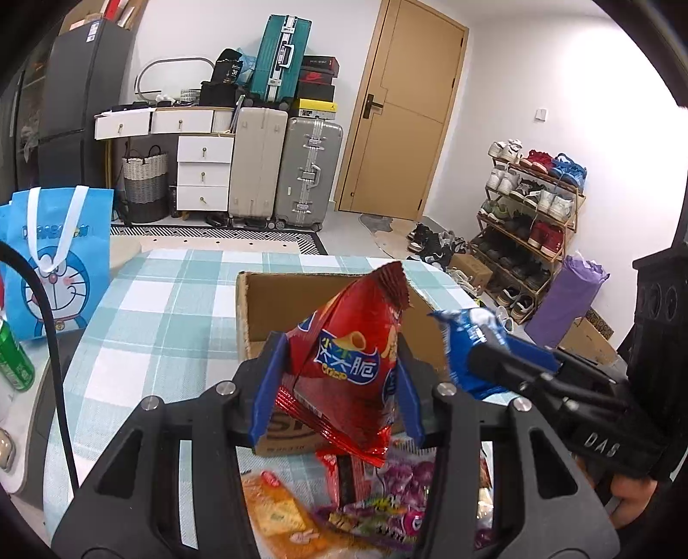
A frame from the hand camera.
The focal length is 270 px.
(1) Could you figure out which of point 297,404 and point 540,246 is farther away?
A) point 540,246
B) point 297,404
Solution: A) point 540,246
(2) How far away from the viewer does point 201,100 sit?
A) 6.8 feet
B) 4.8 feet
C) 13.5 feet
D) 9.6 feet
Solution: B) 4.8 feet
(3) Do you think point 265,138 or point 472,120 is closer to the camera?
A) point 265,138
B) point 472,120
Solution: A) point 265,138
